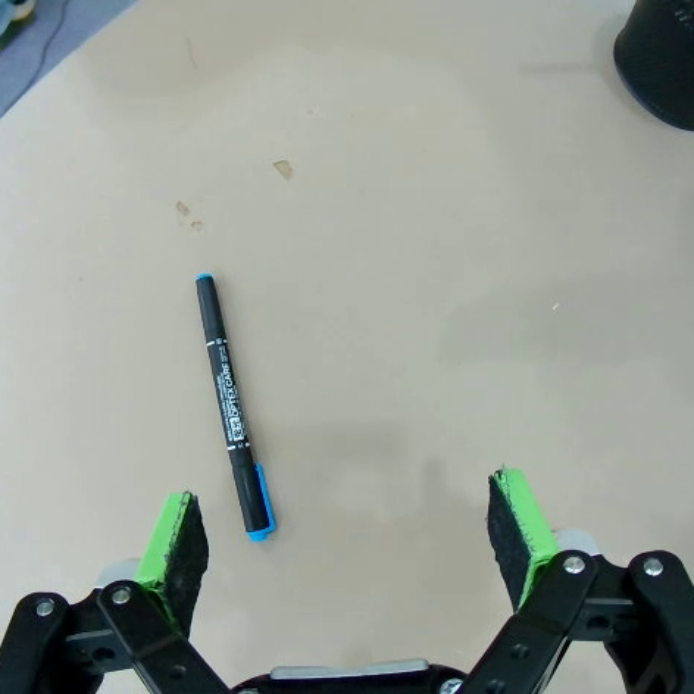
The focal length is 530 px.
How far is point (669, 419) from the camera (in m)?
0.221
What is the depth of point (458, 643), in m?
0.228
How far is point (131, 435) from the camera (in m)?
0.266
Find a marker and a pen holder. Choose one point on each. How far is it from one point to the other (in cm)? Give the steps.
Marker: pixel (249, 472), depth ≈ 24.4 cm
Pen holder: pixel (693, 46), depth ≈ 17.1 cm
Offset across the image ≈ 28.2 cm
Depth offset = 24.4 - 17.1 = 7.3 cm
Total distance = √(offset across the image² + depth offset²) = √(28.2² + 7.3²) = 29.1 cm
